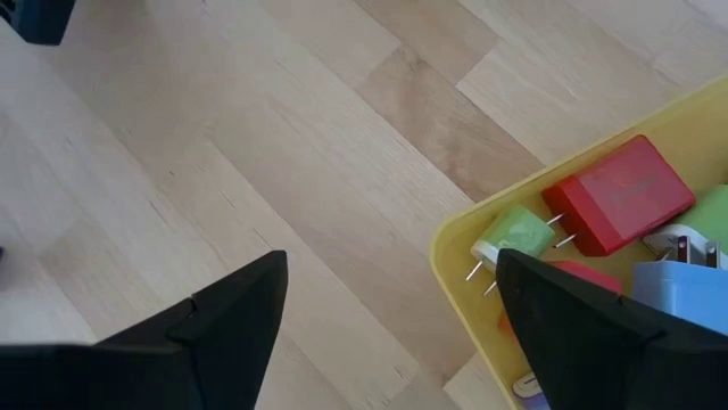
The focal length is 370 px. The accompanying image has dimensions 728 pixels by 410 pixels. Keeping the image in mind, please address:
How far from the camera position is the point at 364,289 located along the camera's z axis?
0.23m

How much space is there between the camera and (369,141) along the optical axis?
0.793ft

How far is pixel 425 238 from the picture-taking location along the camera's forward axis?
8.98 inches

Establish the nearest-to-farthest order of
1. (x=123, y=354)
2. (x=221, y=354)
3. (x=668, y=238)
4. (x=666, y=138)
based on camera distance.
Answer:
(x=123, y=354) → (x=221, y=354) → (x=668, y=238) → (x=666, y=138)

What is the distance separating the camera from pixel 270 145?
248mm

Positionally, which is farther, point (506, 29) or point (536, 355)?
point (506, 29)

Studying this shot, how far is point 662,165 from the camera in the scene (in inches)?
7.62

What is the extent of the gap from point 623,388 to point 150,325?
0.268 ft

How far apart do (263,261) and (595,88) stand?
0.779 ft

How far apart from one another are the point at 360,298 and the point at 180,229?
0.13m

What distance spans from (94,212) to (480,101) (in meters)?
0.27

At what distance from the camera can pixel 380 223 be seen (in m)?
0.23

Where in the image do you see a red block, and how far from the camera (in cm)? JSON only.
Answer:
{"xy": [620, 193], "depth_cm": 19.3}

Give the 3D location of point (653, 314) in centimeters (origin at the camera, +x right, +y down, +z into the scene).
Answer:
(5.2, 2.0, 6.6)

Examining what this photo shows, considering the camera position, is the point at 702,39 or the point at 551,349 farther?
the point at 702,39

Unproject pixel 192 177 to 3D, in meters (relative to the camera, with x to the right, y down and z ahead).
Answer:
(-0.116, -0.019, 0.250)

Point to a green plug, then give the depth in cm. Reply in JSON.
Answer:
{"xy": [518, 232], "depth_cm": 19.4}

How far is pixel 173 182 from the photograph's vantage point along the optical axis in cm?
25.1

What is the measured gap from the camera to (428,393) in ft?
0.70
